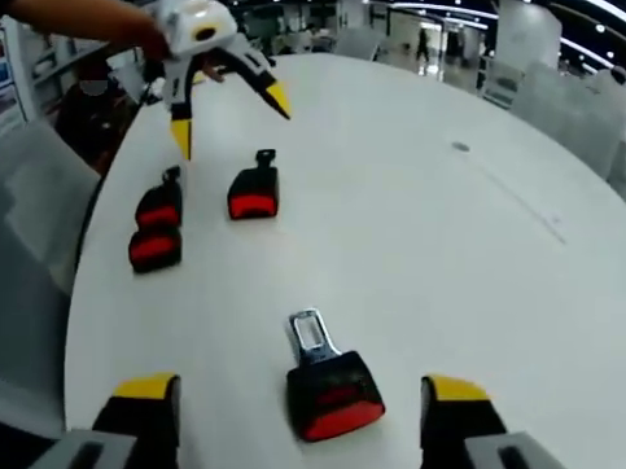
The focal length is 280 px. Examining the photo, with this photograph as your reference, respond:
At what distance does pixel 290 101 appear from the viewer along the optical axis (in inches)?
23.82

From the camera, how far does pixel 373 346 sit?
0.180 m

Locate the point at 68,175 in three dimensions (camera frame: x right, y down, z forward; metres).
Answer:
(-0.387, -0.109, 0.301)

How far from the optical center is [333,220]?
0.910 feet

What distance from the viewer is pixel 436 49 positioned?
425.0 centimetres

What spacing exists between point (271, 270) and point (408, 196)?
0.187 meters

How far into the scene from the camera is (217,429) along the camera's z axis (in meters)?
0.133

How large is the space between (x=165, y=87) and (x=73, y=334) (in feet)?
0.923

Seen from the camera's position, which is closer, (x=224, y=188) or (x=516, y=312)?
(x=516, y=312)

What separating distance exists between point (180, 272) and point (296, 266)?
107 millimetres

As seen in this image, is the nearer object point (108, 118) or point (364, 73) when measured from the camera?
point (364, 73)

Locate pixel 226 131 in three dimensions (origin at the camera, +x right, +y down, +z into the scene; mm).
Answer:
(-160, -199, 476)

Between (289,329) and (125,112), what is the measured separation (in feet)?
7.289

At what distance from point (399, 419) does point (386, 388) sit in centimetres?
2.4

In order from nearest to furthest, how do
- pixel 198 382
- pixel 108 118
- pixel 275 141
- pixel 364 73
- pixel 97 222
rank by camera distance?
pixel 198 382, pixel 97 222, pixel 275 141, pixel 364 73, pixel 108 118

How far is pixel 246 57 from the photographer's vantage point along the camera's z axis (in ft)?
0.873

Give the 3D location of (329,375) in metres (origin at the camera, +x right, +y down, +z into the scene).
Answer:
(0.011, 0.078, 0.138)

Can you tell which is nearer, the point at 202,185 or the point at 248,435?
the point at 248,435

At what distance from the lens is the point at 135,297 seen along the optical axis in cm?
20.7

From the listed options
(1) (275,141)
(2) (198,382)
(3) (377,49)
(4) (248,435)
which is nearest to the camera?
(4) (248,435)

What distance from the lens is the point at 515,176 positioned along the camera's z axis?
0.375 metres

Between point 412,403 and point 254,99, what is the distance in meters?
0.713

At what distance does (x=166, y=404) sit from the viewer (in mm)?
62
